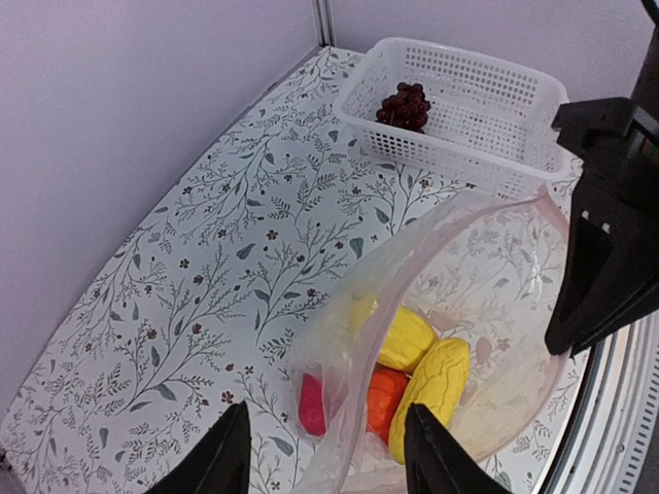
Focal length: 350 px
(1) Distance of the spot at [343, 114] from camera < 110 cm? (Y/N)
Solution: Y.
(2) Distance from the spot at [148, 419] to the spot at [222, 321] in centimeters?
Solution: 17.5 cm.
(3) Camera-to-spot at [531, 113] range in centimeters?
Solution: 53.4 cm.
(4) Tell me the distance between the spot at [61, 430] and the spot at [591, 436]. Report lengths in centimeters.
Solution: 74.6 cm.
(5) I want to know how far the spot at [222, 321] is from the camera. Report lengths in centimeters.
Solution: 44.9 cm.
